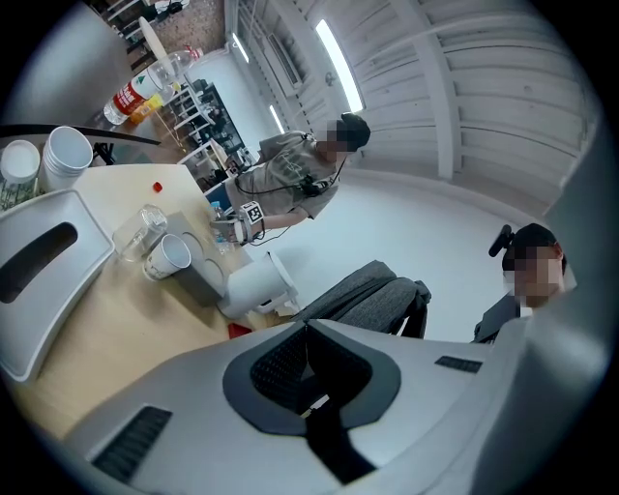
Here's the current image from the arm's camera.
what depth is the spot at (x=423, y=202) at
approximately 1.26 m
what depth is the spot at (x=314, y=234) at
approximately 1.53 m
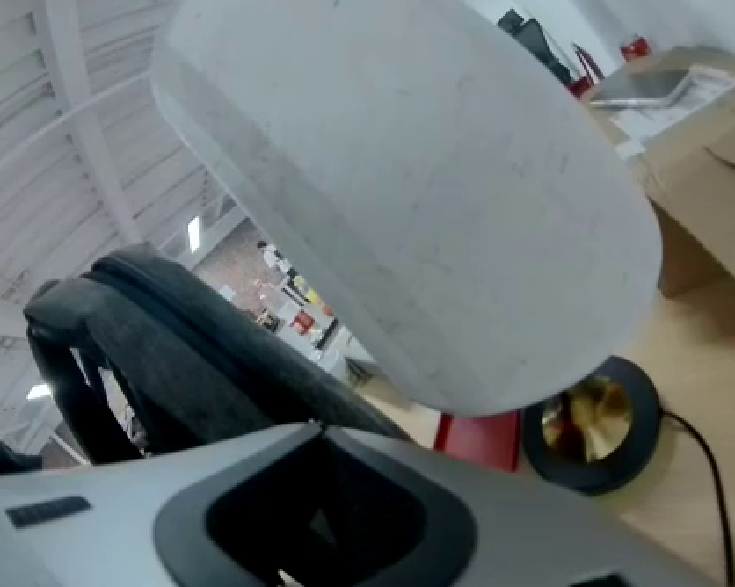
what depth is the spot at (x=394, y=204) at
approximately 0.07 m
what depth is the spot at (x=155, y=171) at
approximately 2.49 m
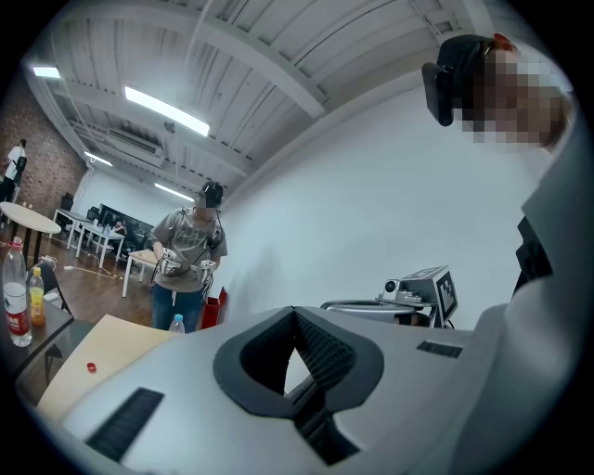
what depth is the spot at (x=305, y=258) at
approximately 0.95 m
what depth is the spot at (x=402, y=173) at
approximately 0.63 m
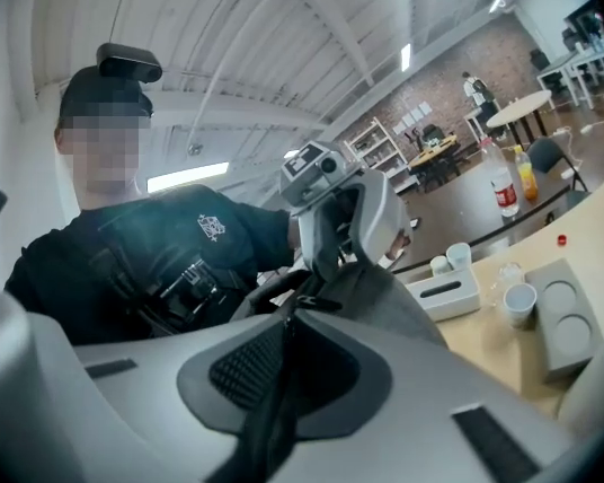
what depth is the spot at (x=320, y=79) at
approximately 2.41 m
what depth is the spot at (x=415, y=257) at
approximately 0.73 m
